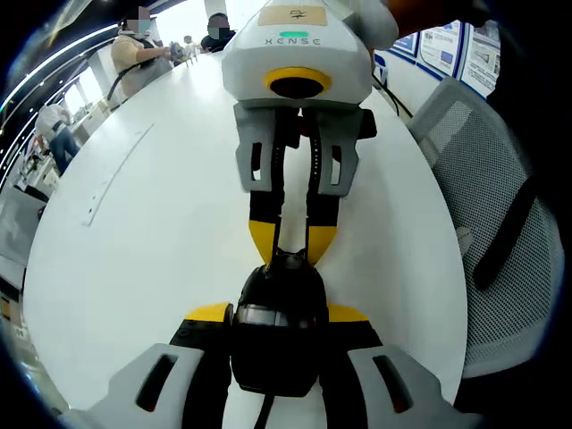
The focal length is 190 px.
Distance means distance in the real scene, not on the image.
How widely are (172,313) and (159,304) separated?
2.2 cm

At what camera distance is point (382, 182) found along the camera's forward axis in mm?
222

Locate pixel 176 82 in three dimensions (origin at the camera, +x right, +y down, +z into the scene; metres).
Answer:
(-0.506, -0.643, 0.636)

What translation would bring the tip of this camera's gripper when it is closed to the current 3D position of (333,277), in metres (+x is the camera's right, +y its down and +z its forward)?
(0.047, 0.001, 0.054)

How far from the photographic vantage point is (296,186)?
0.228m

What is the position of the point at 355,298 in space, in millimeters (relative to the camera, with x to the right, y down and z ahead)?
(70, 79, 156)

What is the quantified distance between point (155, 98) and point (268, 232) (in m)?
0.841

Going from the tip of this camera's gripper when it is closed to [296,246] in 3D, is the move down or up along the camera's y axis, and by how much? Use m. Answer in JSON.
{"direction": "up", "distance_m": 0.027}

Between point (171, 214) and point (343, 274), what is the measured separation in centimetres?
22.3

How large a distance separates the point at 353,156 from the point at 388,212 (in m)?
0.113

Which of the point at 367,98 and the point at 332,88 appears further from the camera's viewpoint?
the point at 367,98

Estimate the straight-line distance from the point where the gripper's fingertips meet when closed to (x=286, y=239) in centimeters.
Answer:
8.5

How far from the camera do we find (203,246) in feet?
0.643

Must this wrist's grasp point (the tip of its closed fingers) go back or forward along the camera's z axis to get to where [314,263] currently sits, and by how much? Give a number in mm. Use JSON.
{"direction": "forward", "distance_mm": 54}

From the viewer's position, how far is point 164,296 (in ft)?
0.548

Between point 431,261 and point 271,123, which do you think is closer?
point 271,123

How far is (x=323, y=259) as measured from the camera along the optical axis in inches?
7.06

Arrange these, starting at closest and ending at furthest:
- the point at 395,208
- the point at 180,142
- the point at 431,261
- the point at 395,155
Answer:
the point at 431,261 < the point at 395,208 < the point at 395,155 < the point at 180,142

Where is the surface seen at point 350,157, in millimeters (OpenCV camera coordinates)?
(51, -42, 126)

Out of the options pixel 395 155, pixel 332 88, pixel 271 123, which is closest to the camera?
pixel 332 88

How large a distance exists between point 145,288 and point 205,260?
0.305ft

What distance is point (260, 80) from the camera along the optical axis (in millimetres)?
73

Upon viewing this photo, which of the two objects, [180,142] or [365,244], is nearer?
[365,244]

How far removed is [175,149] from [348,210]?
1.036ft

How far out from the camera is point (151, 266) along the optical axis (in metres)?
0.186

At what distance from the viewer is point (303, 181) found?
231mm

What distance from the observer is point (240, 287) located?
171 mm
